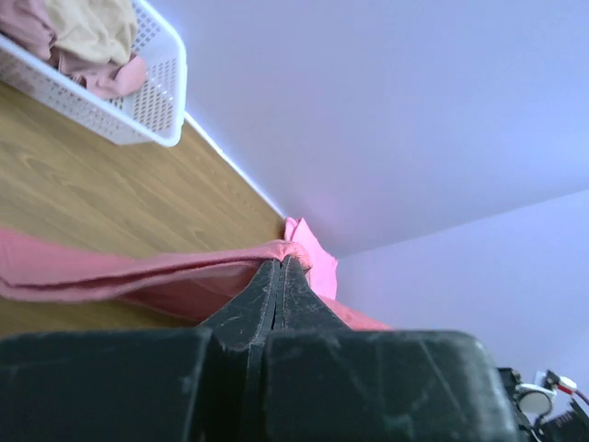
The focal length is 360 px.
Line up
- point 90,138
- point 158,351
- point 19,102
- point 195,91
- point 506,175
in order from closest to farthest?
1. point 158,351
2. point 19,102
3. point 90,138
4. point 195,91
5. point 506,175

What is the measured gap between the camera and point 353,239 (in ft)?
3.758

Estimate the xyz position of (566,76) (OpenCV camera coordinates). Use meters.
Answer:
(0.517, -0.286, 0.684)

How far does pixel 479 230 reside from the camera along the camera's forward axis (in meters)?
1.022

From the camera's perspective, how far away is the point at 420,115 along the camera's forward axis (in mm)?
770

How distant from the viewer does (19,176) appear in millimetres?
455

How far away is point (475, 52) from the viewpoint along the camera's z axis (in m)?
0.655

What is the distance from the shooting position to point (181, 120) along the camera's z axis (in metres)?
0.600

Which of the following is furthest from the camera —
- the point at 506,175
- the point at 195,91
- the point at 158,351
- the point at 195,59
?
the point at 506,175

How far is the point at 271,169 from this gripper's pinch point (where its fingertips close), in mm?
790

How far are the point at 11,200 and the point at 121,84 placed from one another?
269 mm

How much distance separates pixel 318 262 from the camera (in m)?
1.028

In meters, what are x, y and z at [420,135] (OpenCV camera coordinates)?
(0.279, -0.204, 0.812)

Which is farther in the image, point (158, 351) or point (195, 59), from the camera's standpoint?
point (195, 59)

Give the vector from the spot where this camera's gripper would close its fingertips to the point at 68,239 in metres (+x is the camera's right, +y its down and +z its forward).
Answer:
(-0.304, 0.002, 0.335)

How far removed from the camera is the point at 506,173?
88.7 cm

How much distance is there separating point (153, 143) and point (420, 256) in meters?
0.795

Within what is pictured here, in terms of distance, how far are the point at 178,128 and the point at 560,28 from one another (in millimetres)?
673

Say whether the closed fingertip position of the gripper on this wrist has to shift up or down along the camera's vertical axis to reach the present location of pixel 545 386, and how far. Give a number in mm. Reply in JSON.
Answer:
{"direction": "down", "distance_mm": 213}

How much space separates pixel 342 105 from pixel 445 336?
779 mm

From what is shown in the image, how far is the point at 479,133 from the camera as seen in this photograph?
79.6 cm

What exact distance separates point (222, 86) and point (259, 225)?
34.0 centimetres

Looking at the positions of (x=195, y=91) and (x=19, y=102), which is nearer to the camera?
(x=19, y=102)

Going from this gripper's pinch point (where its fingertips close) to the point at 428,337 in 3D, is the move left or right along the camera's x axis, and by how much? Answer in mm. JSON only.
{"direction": "right", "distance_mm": 18}

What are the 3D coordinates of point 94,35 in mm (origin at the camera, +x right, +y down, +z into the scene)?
(-297, -280, 523)

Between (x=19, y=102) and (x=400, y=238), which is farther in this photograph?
(x=400, y=238)

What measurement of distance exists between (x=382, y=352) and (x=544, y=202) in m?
1.143
